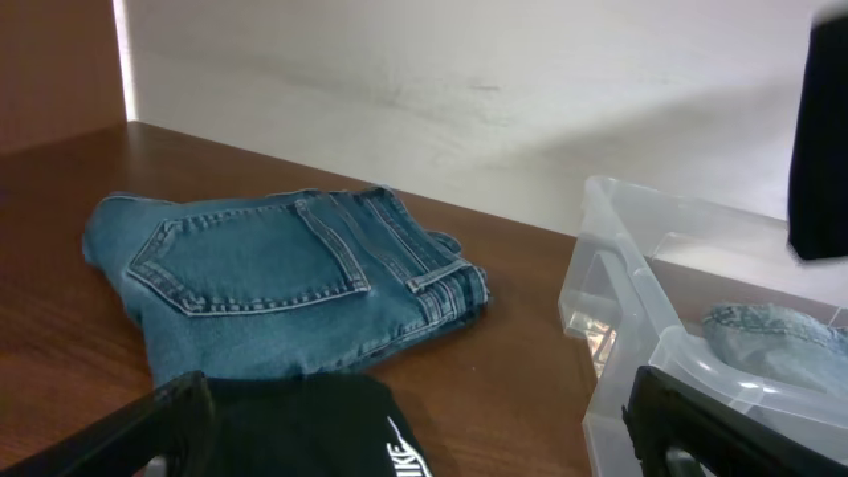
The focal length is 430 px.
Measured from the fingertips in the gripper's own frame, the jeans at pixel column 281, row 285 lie 10.4 cm to the left, 9.4 cm down and 19.3 cm forward.
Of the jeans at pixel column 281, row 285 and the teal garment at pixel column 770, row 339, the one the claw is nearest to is the jeans.
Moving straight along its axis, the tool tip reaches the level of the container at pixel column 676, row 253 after 30.8 cm.
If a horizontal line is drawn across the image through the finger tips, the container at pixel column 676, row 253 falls above it.
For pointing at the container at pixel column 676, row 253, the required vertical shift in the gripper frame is down.
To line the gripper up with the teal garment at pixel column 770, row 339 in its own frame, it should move 31.3 cm to the right and 17.9 cm down.
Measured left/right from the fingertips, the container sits 25.0 cm to the right.
